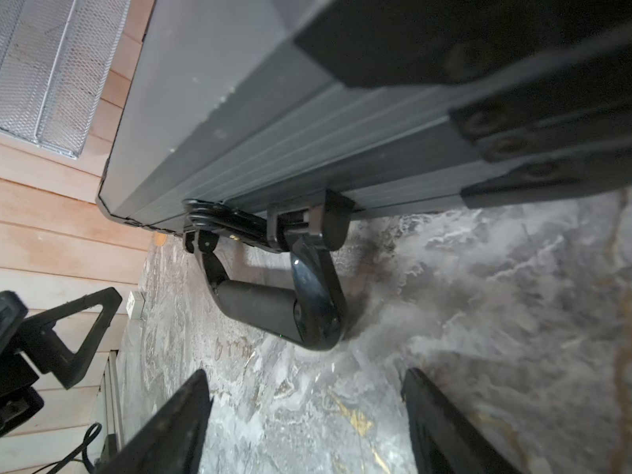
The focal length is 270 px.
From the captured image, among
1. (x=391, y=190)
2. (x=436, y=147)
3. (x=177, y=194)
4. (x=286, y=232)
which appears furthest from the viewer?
(x=177, y=194)

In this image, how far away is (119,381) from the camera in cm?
44.9

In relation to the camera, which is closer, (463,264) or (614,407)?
(614,407)

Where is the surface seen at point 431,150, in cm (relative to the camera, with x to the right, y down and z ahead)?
(2.7, -1.9, 6.3)

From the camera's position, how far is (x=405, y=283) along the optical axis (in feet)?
0.373

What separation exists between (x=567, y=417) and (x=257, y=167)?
109 mm

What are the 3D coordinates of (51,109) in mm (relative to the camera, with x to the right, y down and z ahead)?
(-400, -181, 386)

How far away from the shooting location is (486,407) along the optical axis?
0.085 metres

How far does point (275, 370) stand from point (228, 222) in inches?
3.54

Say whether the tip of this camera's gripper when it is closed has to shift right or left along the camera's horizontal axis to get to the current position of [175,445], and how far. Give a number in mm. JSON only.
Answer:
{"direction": "left", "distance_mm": 31}

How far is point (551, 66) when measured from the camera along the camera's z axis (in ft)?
0.134

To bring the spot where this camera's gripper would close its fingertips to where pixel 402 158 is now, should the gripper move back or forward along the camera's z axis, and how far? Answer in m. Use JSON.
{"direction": "back", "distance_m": 0.028}

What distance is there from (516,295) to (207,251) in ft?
0.587

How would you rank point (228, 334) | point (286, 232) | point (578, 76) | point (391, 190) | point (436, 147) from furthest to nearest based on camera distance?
1. point (228, 334)
2. point (286, 232)
3. point (391, 190)
4. point (436, 147)
5. point (578, 76)

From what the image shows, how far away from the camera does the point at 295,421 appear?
14.2 cm

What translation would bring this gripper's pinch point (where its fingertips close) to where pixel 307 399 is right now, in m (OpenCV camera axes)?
(-0.003, 0.030, 0.044)

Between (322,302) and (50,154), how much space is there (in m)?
0.614

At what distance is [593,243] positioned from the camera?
0.076m

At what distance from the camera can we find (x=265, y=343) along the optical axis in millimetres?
176

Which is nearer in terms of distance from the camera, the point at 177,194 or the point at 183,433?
the point at 183,433

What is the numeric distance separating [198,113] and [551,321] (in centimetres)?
11.3

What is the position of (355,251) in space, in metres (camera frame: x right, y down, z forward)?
(0.020, 0.007, 0.137)

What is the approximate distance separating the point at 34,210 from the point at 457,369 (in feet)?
2.173

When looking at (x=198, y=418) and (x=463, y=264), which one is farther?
(x=463, y=264)

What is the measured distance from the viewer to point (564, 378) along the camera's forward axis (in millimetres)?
74

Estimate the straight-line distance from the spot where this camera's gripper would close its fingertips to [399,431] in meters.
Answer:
0.039

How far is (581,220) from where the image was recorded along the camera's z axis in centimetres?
7.9
